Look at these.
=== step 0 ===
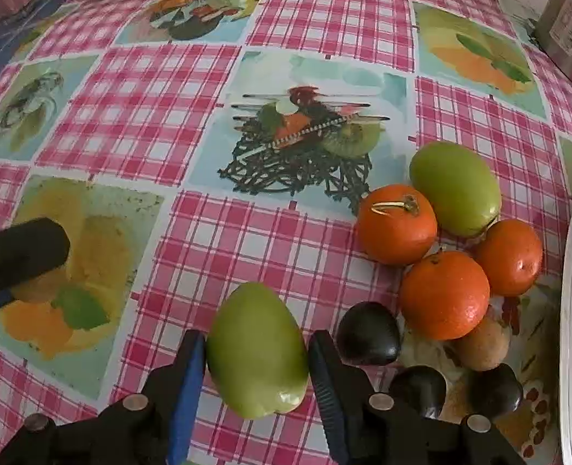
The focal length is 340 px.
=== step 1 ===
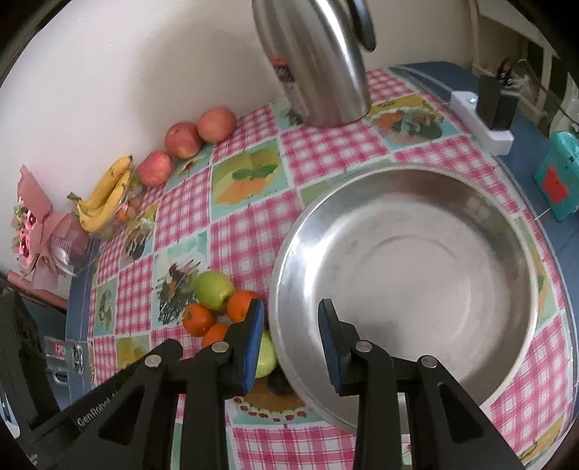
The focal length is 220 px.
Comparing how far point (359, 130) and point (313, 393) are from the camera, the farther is point (359, 130).
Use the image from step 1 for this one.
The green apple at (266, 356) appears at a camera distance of 160mm.
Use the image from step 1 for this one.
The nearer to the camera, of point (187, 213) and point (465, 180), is point (465, 180).
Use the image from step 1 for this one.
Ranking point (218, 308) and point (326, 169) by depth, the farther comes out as point (326, 169).
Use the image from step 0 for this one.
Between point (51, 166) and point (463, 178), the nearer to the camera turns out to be point (463, 178).
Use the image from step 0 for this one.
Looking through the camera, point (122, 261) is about 160mm away.
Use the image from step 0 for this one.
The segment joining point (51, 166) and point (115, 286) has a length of 108mm.
